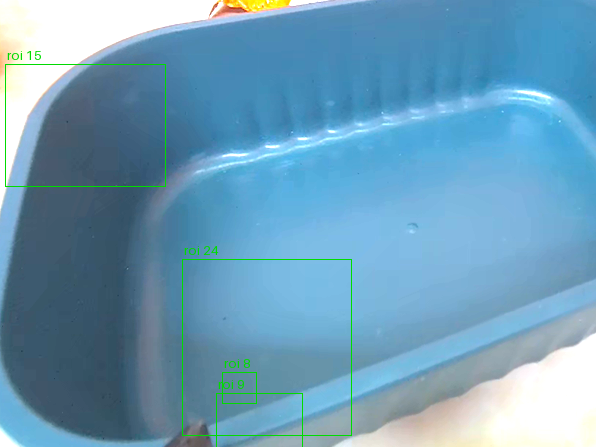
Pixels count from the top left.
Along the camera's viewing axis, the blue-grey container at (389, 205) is 22 centimetres out.
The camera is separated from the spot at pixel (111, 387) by 19 centimetres.
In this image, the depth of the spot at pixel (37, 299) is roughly 16 centimetres.
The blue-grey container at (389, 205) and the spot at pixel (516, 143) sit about 8 centimetres from each other.
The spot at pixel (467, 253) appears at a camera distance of 20 centimetres.
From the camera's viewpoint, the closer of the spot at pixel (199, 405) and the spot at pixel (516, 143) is the spot at pixel (199, 405).
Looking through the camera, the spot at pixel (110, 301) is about 20 centimetres away.
